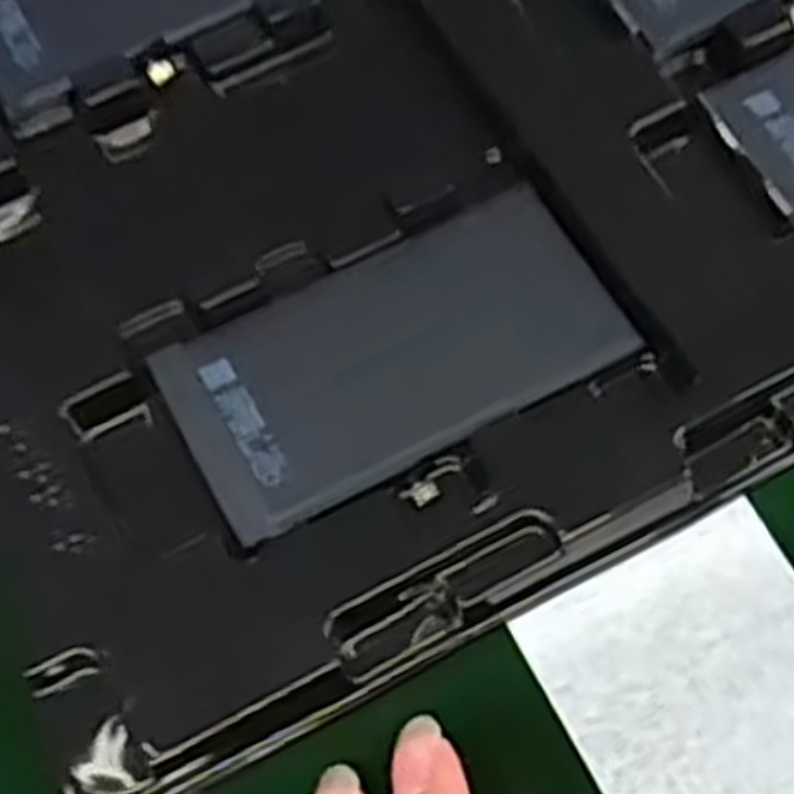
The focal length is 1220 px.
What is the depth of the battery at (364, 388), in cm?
23.3
